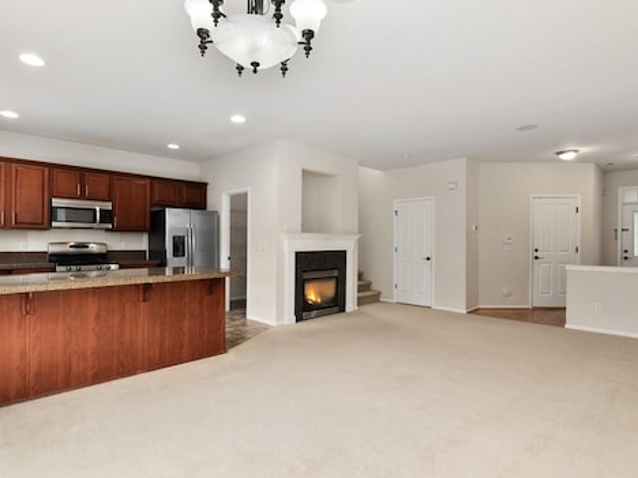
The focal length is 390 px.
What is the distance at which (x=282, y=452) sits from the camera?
2.20m

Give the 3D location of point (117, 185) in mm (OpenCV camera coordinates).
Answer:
(-2918, -779, 5567)

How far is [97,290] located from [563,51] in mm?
4030

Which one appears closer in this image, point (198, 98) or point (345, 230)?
point (198, 98)

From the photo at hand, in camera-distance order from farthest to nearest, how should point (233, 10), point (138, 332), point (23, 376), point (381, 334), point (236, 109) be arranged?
point (381, 334)
point (236, 109)
point (138, 332)
point (23, 376)
point (233, 10)

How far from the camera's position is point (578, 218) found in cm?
683

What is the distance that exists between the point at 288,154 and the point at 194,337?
2.77 m

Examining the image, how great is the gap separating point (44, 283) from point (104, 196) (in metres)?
3.02

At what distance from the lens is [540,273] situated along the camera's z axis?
690 centimetres

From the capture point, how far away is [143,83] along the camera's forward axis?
3.38 m

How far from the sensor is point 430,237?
6.82 metres

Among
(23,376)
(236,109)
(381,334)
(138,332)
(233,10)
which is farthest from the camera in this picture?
(381,334)

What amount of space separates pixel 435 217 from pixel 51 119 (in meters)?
5.72

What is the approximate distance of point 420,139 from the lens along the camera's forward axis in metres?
5.24

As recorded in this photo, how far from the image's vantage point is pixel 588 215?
6.81m

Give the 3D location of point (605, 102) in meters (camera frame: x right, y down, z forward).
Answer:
(2.84, -1.35, 3.80)

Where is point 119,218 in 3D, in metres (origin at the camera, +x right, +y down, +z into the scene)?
(-2.90, -0.30, 5.58)

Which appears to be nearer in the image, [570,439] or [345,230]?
[570,439]

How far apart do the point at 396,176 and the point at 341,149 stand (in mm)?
1999

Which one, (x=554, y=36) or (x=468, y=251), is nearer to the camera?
(x=554, y=36)

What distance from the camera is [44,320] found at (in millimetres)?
2936

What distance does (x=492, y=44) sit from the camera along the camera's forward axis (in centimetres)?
266

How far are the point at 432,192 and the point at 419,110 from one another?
115 inches
